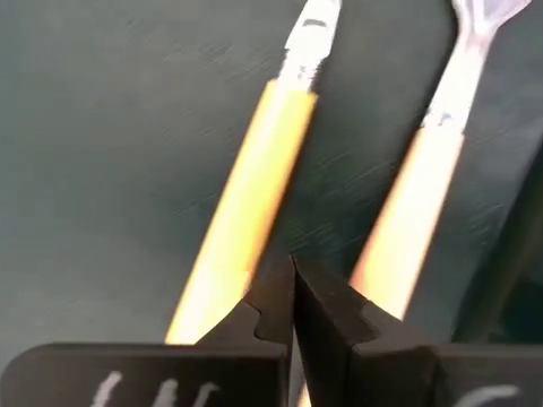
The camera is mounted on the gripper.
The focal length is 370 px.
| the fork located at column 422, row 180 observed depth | 10 cm. |
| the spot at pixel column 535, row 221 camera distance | 10 cm. |
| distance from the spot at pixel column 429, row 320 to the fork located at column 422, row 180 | 5 cm. |
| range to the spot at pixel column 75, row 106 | 10 cm. |
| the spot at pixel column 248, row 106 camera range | 10 cm. |
